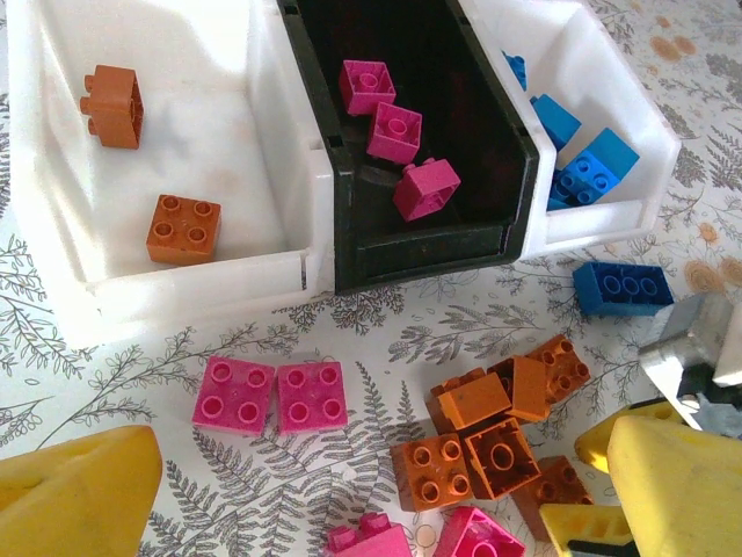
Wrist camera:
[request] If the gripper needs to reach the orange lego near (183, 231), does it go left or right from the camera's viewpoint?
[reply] Left
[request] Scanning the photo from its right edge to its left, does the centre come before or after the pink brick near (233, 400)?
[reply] Before
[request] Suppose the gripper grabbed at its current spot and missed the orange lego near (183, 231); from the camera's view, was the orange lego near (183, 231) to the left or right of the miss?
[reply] Left
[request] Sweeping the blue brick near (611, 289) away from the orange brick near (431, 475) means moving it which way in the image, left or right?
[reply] Right
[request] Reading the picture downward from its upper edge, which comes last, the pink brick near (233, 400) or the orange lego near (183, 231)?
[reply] The pink brick
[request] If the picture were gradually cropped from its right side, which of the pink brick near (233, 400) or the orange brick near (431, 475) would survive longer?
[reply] The pink brick
